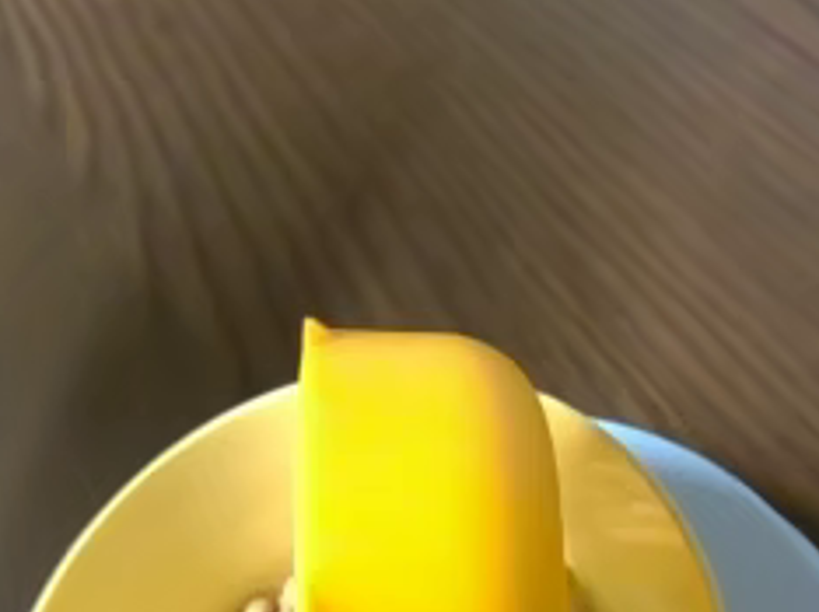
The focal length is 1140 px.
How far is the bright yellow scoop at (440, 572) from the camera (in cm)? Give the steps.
True span: about 3.1 cm
Opposite edges: (298, 570), (564, 574)
Span in pixels = sqrt((564 - 298)^2 + (574 - 570)^2) = 266 px
Depth = focal length * true span / span in pixels = 1140 * 3.1 / 266 = 13.3 cm
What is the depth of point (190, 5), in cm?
45.5
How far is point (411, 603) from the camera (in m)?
0.126
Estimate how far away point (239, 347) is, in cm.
34.0
